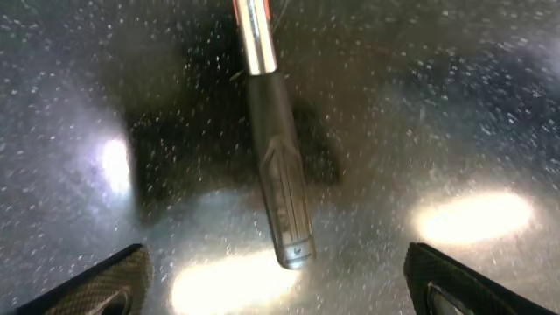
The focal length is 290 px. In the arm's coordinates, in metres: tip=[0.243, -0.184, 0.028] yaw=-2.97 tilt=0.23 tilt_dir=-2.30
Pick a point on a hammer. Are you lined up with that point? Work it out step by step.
Hammer: pixel (279, 192)
Where the gripper would land: (269, 212)
Gap right in the image: about 0.001 m
Gap up in the image: about 0.018 m
Image right, in the arm's axes = (cos(yaw), sin(yaw)) = (cos(-2.97), sin(-2.97)) = (-0.985, -0.171)
Image up, in the arm's axes = (-sin(yaw), cos(yaw)) = (0.171, -0.985)
Move = gap right * image right + gap up * image up = 0.001 * (-0.985, -0.171) + 0.018 * (0.171, -0.985) = (0.002, -0.018) m
Goal = tip + move = (0.243, -0.184) + (0.002, -0.018) = (0.245, -0.202) m
Distance to move = sqrt(0.002^2 + (-0.018)^2) = 0.018 m
Lined up (within 0.02 m)? 0.018 < 0.02, so yes
